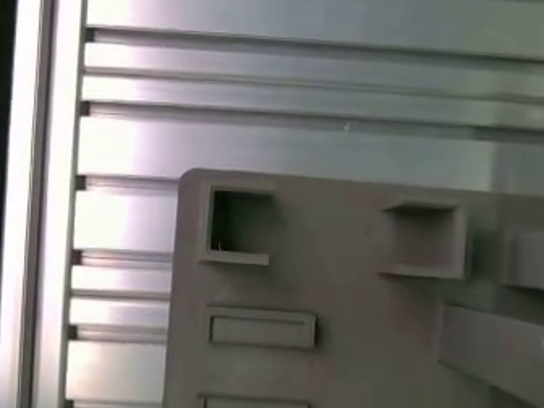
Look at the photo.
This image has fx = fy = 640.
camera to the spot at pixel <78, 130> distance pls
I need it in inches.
about 13.5 inches
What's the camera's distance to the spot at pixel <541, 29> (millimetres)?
about 366 millimetres
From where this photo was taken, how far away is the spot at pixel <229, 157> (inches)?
about 13.6 inches
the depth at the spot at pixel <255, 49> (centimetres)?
about 35.3 centimetres
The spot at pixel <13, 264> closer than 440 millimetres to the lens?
yes
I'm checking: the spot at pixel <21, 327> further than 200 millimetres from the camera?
yes
